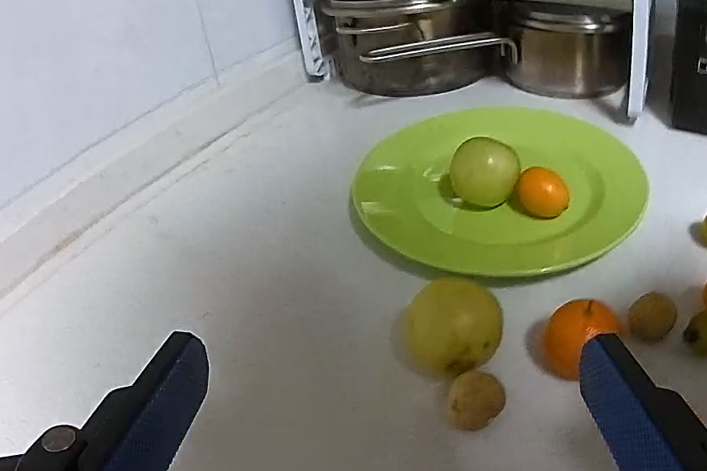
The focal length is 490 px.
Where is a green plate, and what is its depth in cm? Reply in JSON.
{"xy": [405, 201], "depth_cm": 36.3}
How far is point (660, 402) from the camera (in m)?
0.077
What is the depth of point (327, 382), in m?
0.251
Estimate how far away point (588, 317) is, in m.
0.220
